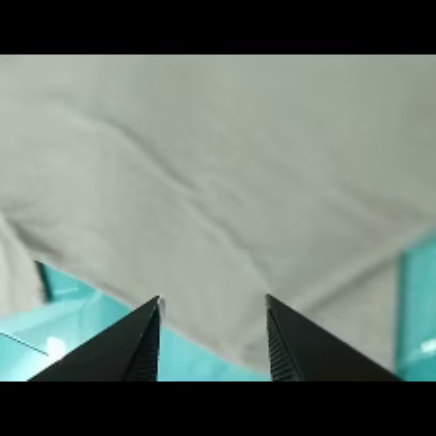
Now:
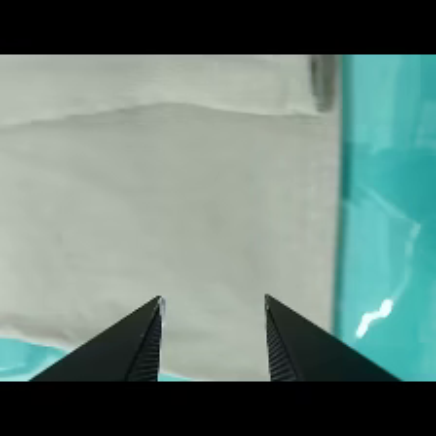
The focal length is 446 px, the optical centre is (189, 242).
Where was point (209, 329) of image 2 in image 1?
[305, 279]
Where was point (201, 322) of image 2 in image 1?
[299, 270]
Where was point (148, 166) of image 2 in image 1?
[287, 108]
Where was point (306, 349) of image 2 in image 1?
on the gripper
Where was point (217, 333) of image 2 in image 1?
[312, 284]
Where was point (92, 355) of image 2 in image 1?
on the gripper
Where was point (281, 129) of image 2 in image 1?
out of view
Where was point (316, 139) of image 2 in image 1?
out of view
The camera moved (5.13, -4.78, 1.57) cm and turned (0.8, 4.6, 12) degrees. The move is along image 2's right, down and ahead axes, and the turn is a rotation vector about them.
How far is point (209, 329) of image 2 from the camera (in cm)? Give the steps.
Same point in image 1: (305, 279)
Lens distortion: small
With the camera's turn undone = (305, 279) rotated by (-0.8, -4.6, -12) degrees = (273, 264)
Disparity in y = 264 - 329 = -65 px
Pixels from centre = 264 - 242 = 22 px
Depth = (focal length * move down - pixels from centre * move ahead) / disparity = (446 * (-4.78) - 22 * 1.57) / (-65) = (-2131.88 - 34.54) / (-65) = -2166.42 / (-65) = 33.3 cm
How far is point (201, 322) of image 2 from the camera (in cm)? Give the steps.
Same point in image 1: (299, 270)
Lens distortion: small
With the camera's turn undone = (299, 270) rotated by (-0.8, -4.6, -12) degrees = (266, 256)
Disparity in y = 256 - 322 = -66 px
Pixels from centre = 256 - 242 = 14 px
Depth = (focal length * move down - pixels from centre * move ahead) / disparity = (446 * (-4.78) - 14 * 1.57) / (-66) = (-2131.88 - 21.98) / (-66) = -2153.86 / (-66) = 32.6 cm
